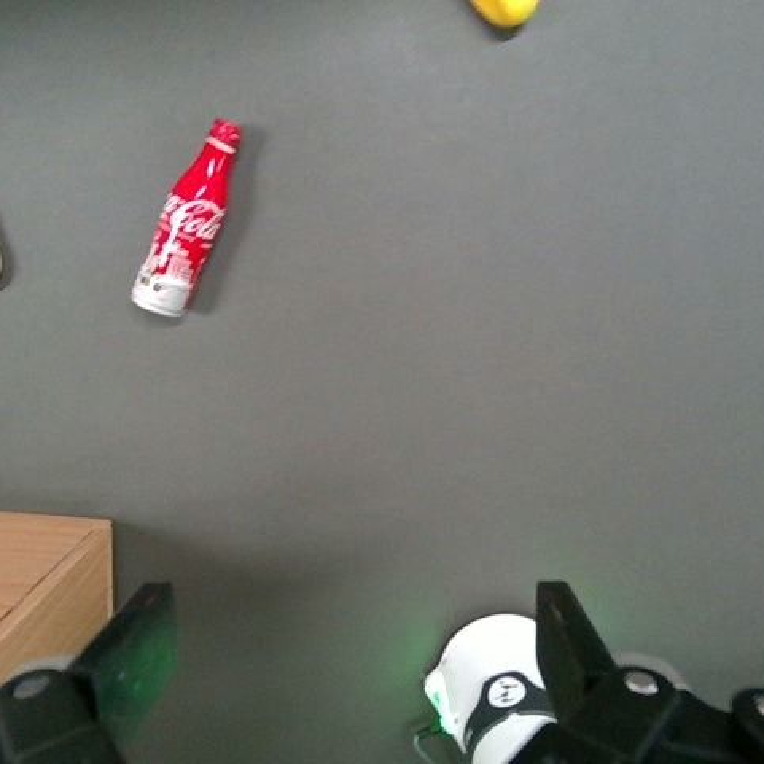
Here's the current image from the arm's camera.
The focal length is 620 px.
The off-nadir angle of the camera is 14°.
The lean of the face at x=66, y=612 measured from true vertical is 1°.
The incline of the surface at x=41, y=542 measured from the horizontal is 89°.
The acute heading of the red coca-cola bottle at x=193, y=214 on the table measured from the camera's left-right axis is 64°.
